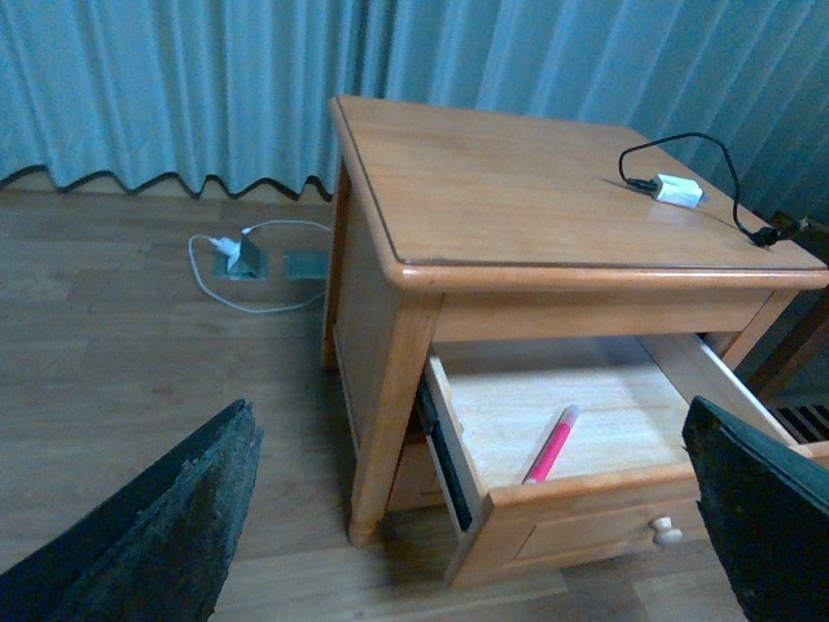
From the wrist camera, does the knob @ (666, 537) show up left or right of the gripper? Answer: Hmm, right.
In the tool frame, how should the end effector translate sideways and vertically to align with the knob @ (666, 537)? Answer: It's 8.3 inches to the right and 12.6 inches down.
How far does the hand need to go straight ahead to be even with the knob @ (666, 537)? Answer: 8.3 inches.
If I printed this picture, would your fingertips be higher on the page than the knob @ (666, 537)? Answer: Yes.
